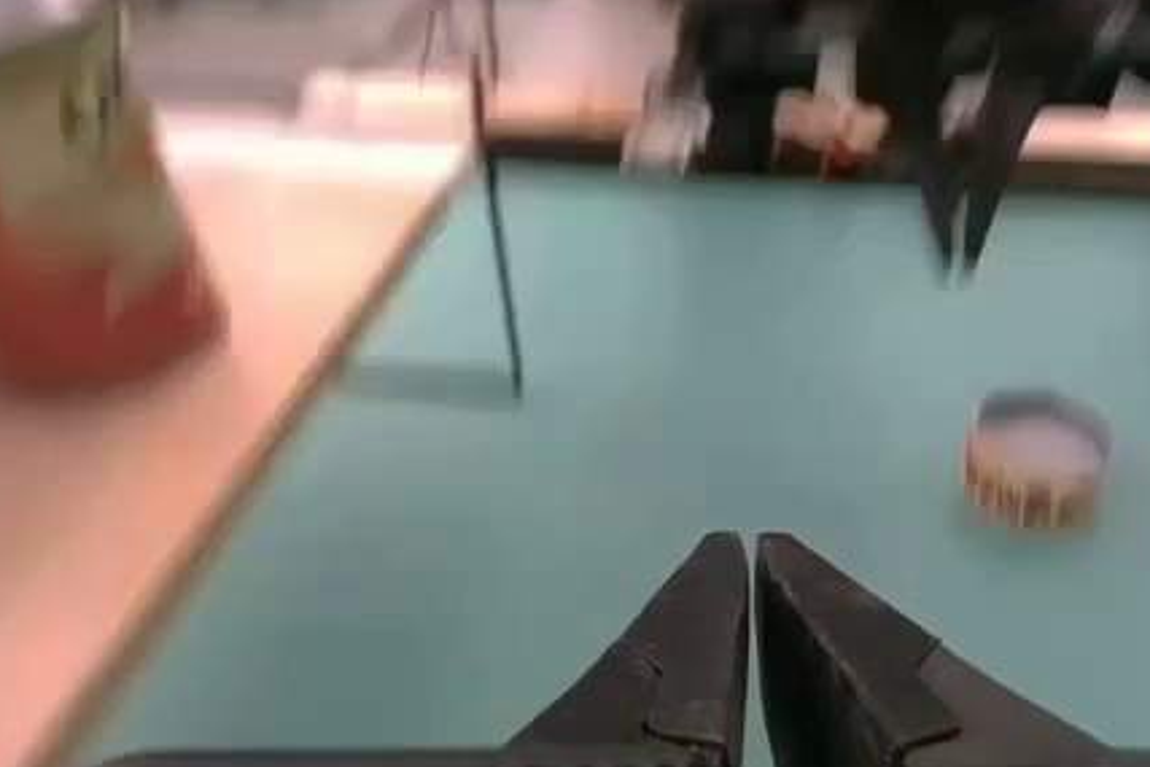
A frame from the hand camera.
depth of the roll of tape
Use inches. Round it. 16 inches
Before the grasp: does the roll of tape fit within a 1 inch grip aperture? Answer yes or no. no
